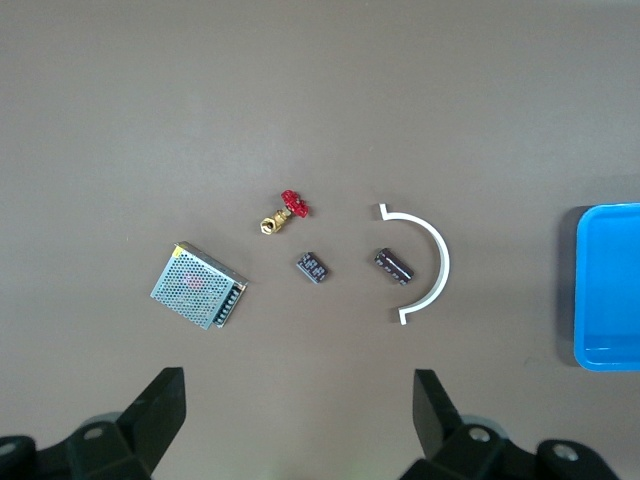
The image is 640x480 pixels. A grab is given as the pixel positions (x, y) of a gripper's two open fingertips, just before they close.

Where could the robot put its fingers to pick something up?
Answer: [[383, 275], [402, 254]]

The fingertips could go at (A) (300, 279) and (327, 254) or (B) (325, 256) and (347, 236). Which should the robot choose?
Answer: A

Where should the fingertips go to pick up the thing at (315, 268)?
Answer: [[303, 276], [323, 255]]

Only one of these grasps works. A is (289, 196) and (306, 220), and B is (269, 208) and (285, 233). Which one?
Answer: B

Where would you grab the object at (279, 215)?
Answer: [[270, 209], [311, 216]]

